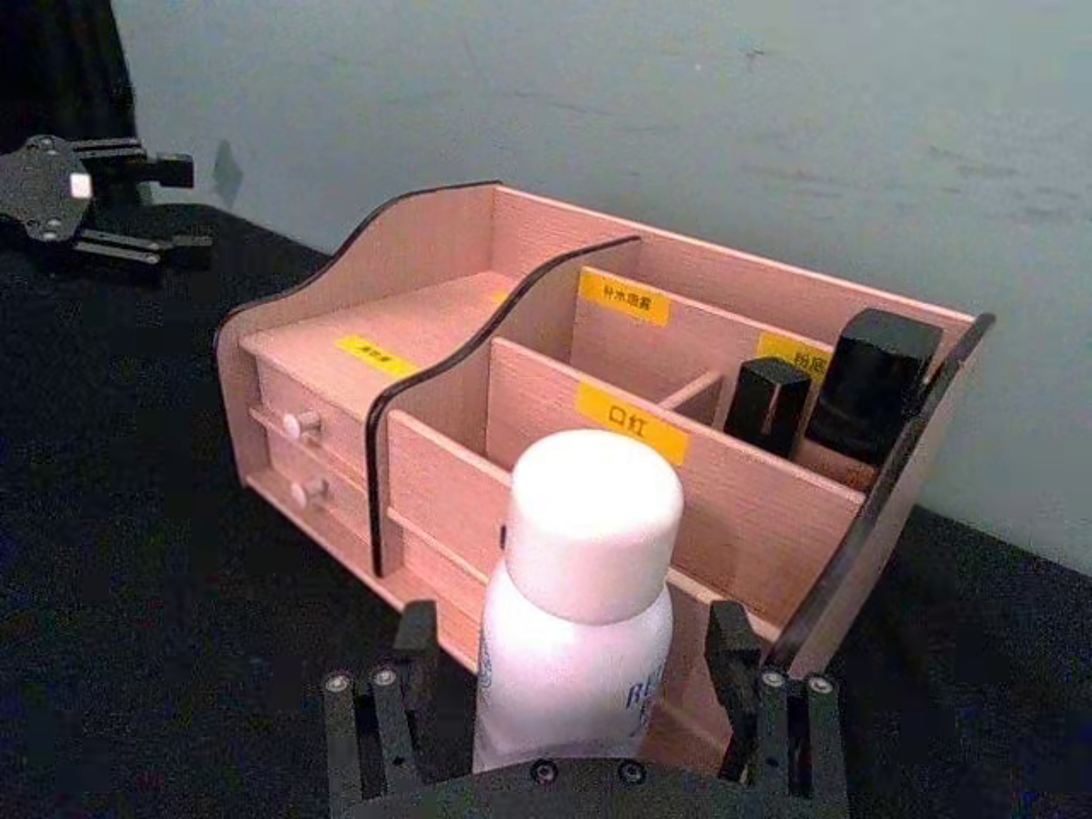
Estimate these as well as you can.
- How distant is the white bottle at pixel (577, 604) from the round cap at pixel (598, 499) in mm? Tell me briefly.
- Somewhere around 22mm.
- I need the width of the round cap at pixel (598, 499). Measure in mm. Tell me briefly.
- Probably around 33mm.
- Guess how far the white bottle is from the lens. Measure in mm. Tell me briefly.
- Maybe 132mm.
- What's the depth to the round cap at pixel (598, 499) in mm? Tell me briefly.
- Roughly 129mm.
